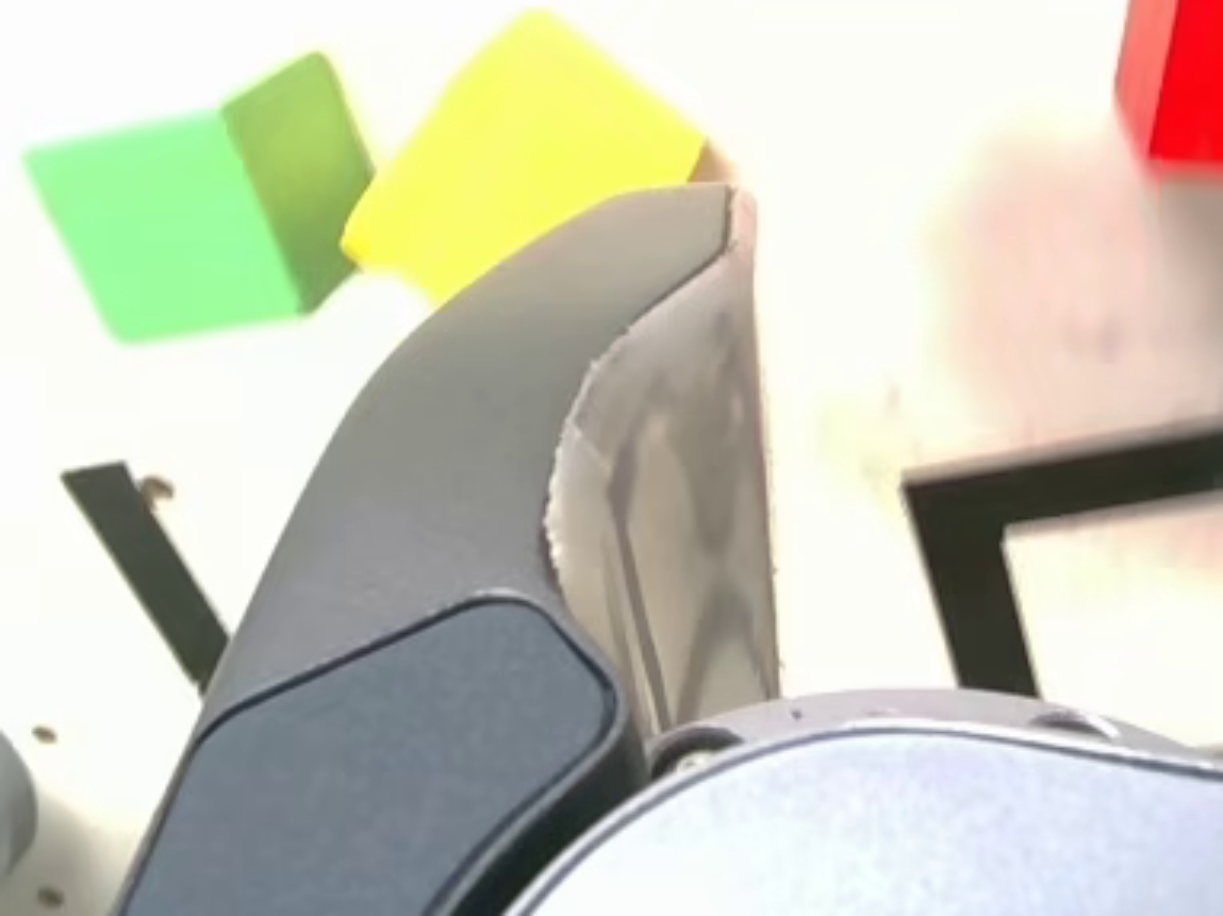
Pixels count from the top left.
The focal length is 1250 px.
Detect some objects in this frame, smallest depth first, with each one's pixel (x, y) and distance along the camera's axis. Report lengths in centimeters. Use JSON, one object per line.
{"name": "yellow cube", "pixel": [538, 129], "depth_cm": 20.2}
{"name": "green cube", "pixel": [237, 212], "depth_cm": 20.6}

